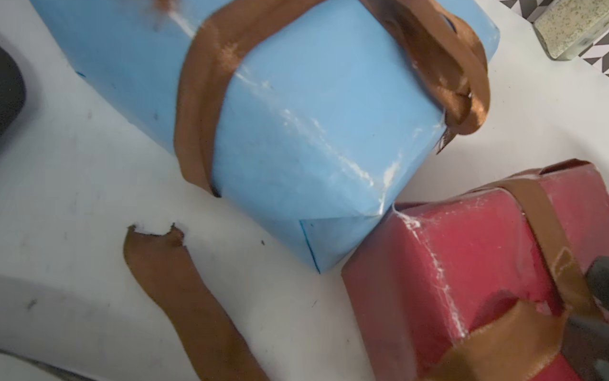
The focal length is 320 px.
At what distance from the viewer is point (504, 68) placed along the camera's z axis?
30.3cm

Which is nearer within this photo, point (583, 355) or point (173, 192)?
point (583, 355)

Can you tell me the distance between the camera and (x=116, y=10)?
113 millimetres

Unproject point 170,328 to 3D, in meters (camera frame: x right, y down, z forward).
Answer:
(-0.053, 0.054, 0.143)

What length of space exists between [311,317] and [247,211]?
0.06 m

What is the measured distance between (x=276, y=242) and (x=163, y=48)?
9.0 cm

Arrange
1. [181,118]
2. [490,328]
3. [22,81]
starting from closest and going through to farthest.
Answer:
[490,328] → [181,118] → [22,81]

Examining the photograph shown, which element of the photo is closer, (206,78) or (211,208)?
(206,78)

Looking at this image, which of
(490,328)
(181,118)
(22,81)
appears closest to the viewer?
(490,328)

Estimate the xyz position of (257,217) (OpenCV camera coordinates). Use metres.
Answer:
(-0.018, 0.011, 0.141)

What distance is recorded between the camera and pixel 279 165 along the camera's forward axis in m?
0.11

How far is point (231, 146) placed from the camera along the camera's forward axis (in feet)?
0.39

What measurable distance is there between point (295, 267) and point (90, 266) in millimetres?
82

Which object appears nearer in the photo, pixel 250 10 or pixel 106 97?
pixel 250 10

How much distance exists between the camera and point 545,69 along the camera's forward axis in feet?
1.08

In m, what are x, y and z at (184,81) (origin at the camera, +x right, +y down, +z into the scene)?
(-0.036, -0.031, 0.111)

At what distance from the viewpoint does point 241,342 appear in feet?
0.48

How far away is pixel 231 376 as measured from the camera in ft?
0.46

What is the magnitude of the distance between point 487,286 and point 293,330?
0.09 meters

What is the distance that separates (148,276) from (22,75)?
9.7 centimetres

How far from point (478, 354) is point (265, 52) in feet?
0.37

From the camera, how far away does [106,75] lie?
135 millimetres

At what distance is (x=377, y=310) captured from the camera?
0.455ft
